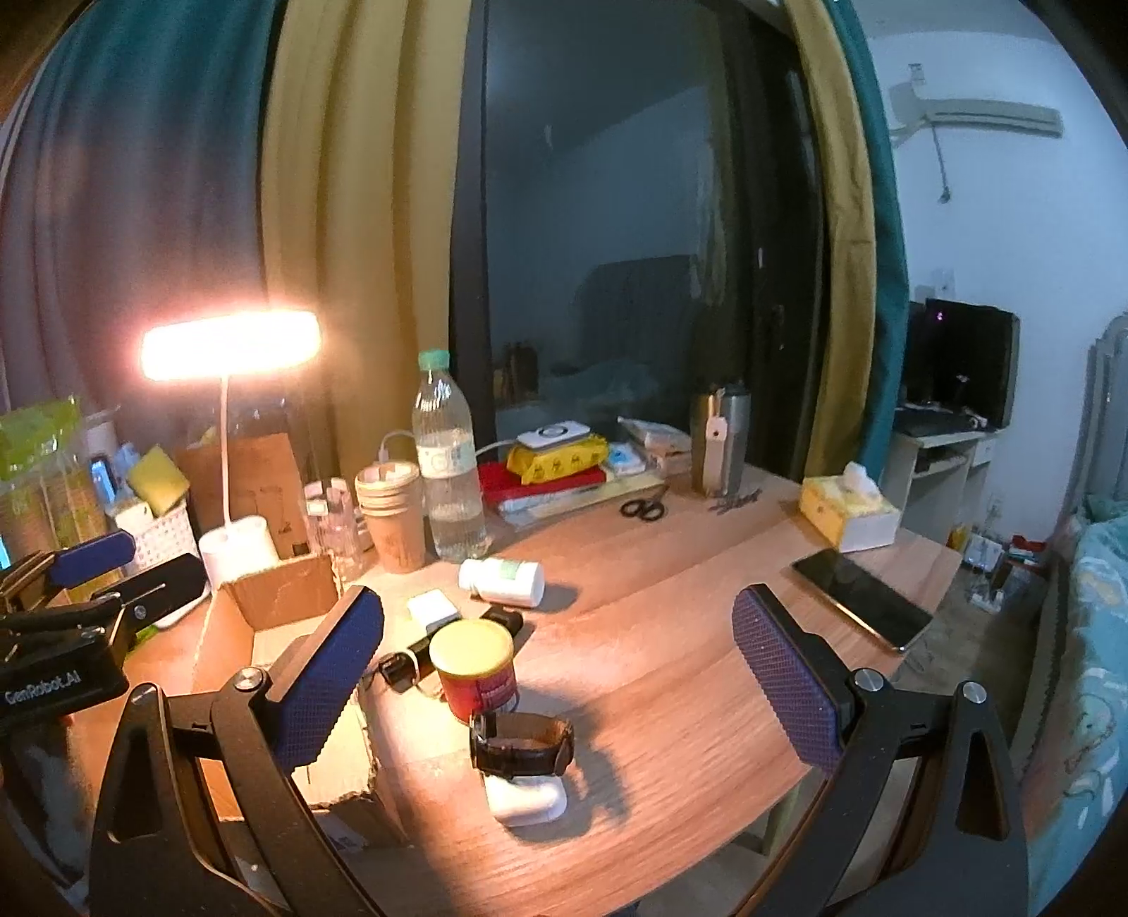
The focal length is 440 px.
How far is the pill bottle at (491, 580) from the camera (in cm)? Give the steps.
True size ≈ 8.2 cm
Edge pixels: (458, 577), (544, 586)
Size in the image = sqrt((544 - 458)^2 + (586 - 577)^2) = 86 px
Depth = focal length * true size / size in the image = 440 * 8.2 / 86 = 42.0 cm
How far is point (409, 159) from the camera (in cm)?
43.7
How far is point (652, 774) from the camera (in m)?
0.217
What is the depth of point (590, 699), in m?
0.285
